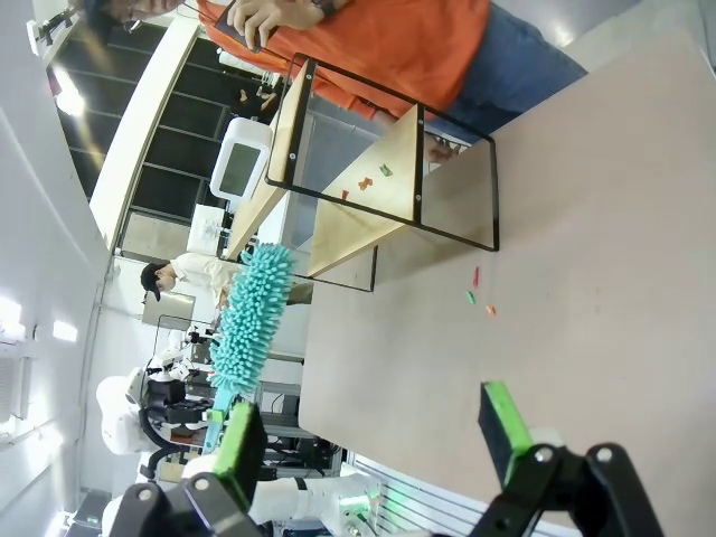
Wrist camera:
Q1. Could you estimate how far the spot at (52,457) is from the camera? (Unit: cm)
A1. roughly 316.9 centimetres

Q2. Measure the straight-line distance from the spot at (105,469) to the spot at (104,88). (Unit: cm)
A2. roughly 576.4 centimetres

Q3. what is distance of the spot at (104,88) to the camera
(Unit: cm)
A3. roughly 478.5 centimetres

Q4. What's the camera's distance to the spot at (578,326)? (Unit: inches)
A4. roughly 17.0 inches

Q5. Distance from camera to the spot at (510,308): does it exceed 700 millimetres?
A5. no

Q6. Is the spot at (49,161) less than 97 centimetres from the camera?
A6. no

